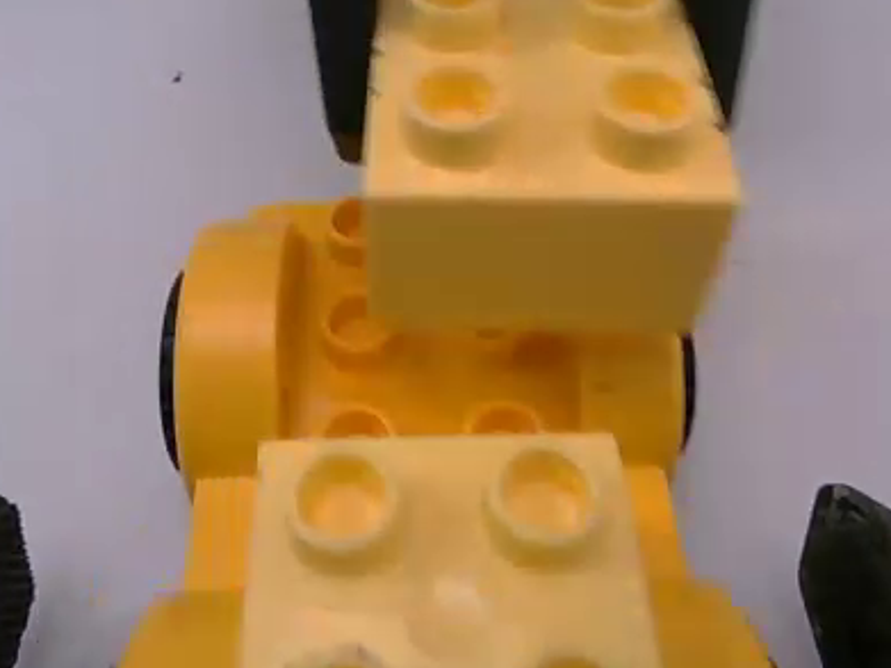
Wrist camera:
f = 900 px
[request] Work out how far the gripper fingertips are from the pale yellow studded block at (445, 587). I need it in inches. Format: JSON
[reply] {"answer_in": 1.0}
